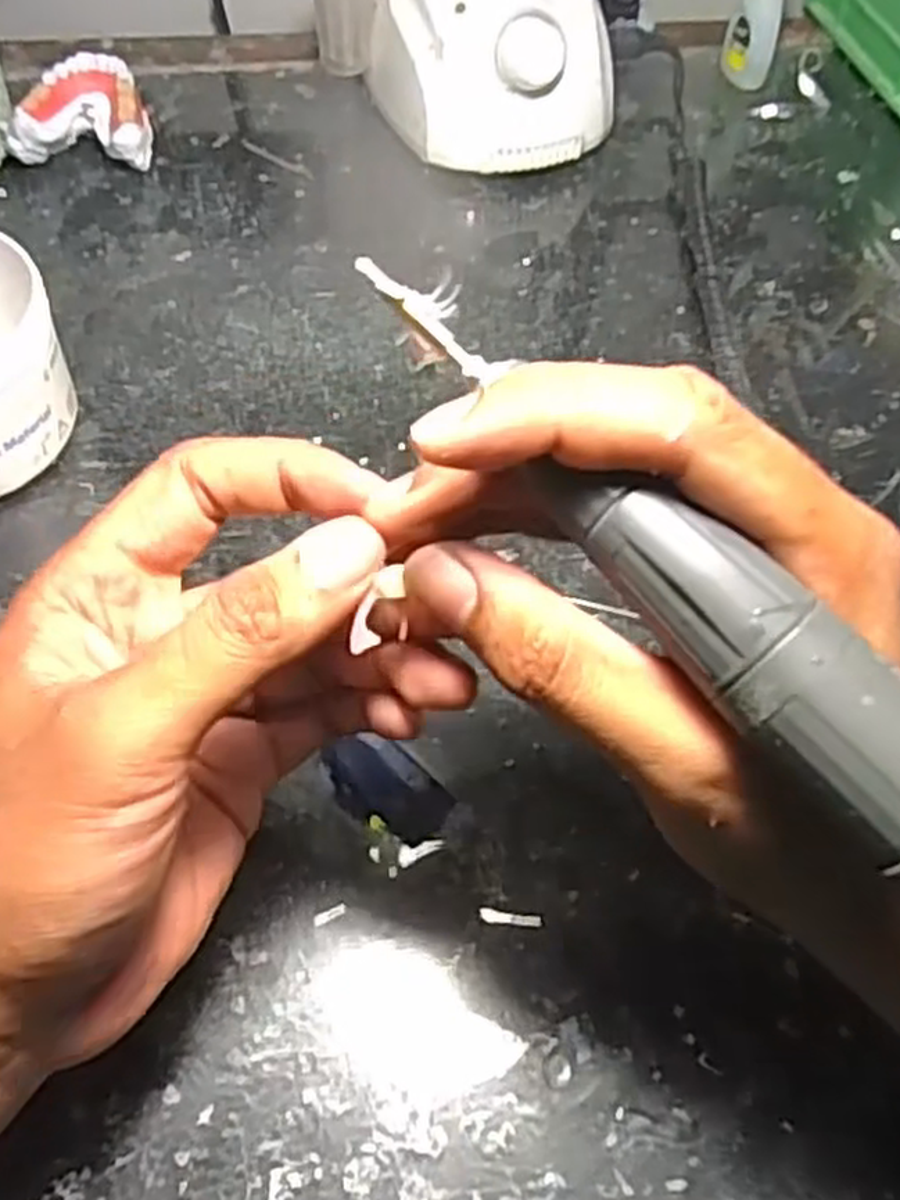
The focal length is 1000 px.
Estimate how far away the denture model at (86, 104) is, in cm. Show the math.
Opposite edges: (2, 129), (153, 128)
Physical size ~ 7.3 cm
Size in pixels = sqrt((153 - 2)**2 + (129 - 128)**2) = 151 px
Distance = focal length * physical size / size in pixels = 1000 * 7.3 / 151 = 48.3 cm
